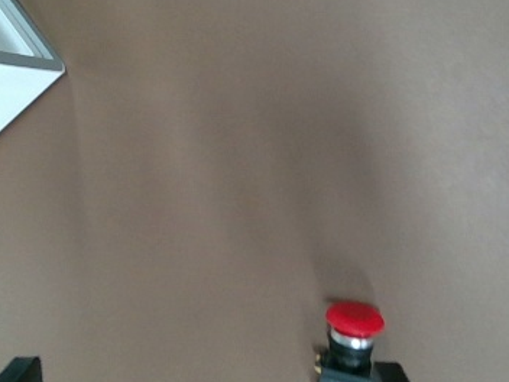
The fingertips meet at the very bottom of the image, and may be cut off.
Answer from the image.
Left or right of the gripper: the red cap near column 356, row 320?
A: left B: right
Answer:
B
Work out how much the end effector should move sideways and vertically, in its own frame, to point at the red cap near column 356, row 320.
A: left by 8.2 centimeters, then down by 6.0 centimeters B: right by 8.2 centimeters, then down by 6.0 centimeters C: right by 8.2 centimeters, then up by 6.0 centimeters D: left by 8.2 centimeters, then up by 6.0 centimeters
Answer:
B
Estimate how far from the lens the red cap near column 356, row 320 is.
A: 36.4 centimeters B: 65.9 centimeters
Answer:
A
